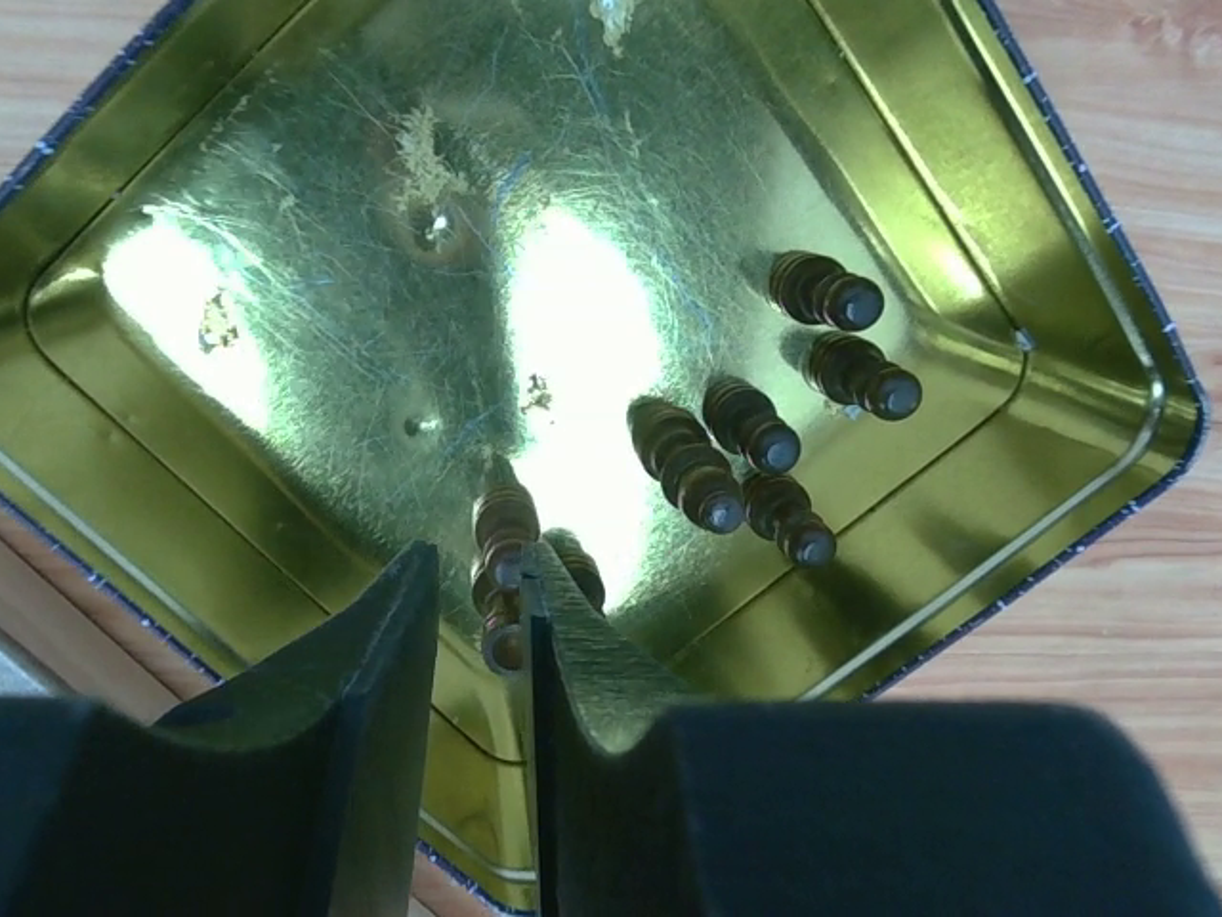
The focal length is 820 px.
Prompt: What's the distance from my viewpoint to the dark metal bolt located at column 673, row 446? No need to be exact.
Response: Approx. 18 cm

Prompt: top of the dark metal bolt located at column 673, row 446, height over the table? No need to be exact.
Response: Approx. 5 cm

